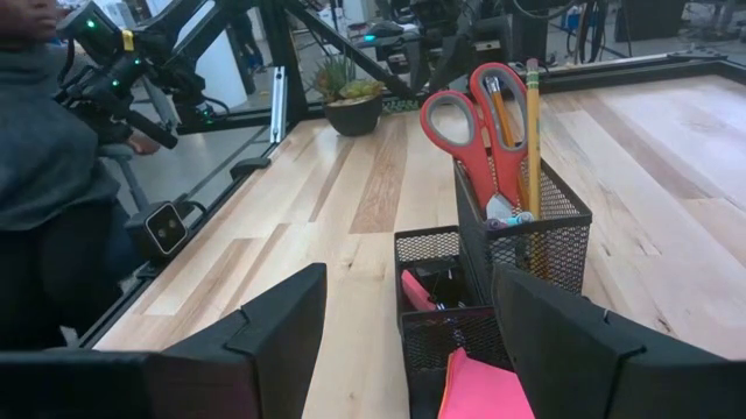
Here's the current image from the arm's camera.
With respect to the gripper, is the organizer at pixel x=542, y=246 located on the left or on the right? Should be right.
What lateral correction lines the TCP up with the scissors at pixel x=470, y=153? Maybe 5.4 cm right.
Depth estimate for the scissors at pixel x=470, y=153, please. Close to 25.8 cm.
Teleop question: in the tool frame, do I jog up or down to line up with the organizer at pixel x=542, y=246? Move down.
